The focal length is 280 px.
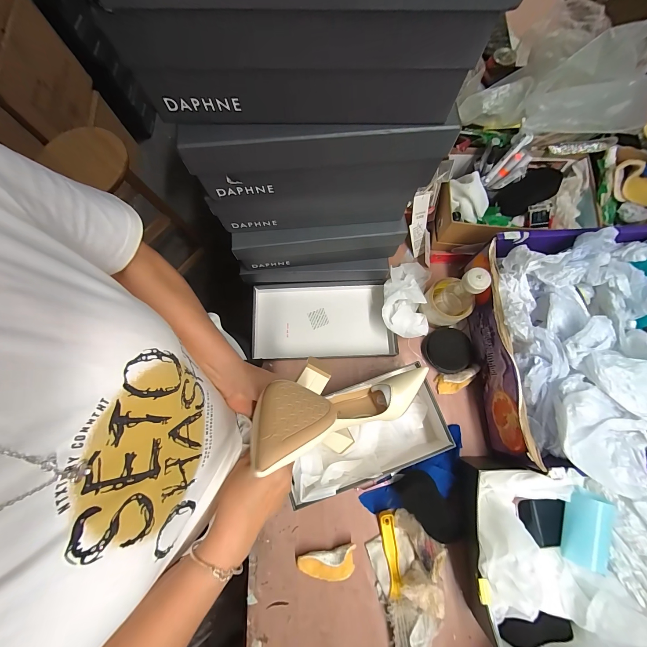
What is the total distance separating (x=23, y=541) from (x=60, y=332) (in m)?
0.110

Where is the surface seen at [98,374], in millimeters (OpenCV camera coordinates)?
(-146, 33, 184)

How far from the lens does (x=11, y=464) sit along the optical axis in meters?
0.145

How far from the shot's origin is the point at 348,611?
1.659ft

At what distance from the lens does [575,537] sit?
46.2 cm

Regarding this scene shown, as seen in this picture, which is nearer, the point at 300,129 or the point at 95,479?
the point at 95,479

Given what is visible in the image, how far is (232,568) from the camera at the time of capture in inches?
11.06

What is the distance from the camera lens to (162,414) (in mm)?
227

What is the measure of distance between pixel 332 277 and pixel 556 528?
23.75 inches

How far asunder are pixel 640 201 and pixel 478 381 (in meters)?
0.499

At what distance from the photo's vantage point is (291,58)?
231 mm

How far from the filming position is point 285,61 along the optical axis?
23.5cm

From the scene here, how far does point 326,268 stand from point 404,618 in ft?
2.038

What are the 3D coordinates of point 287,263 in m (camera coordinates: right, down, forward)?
(-0.070, -0.116, 0.555)

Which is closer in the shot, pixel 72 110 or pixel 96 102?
pixel 72 110

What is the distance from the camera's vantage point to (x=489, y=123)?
0.607m

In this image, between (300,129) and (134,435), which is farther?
(300,129)

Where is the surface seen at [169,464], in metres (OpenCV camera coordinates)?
(-0.127, 0.116, 0.233)

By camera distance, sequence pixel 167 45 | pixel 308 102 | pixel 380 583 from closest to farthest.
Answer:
pixel 167 45 → pixel 308 102 → pixel 380 583

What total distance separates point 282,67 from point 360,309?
0.455 metres

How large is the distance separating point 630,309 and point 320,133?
0.637m

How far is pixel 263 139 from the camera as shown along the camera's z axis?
0.972 feet

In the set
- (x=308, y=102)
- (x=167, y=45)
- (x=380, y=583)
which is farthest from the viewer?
(x=380, y=583)
